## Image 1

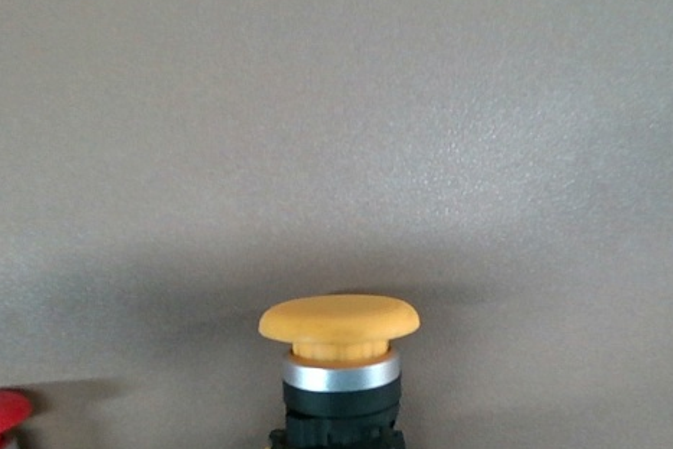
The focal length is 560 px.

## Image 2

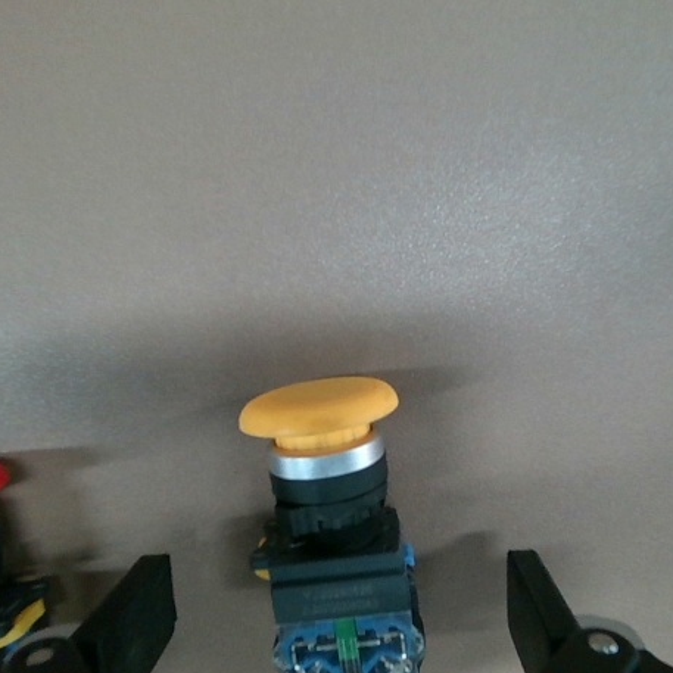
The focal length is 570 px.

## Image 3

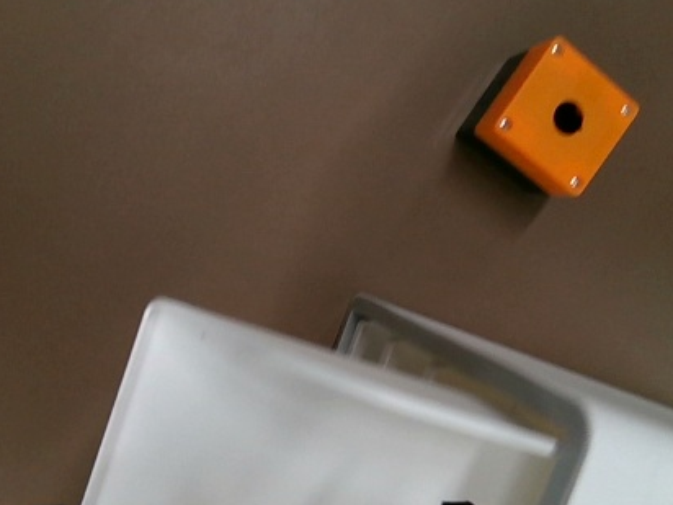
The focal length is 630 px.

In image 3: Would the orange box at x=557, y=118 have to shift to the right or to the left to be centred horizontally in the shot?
left
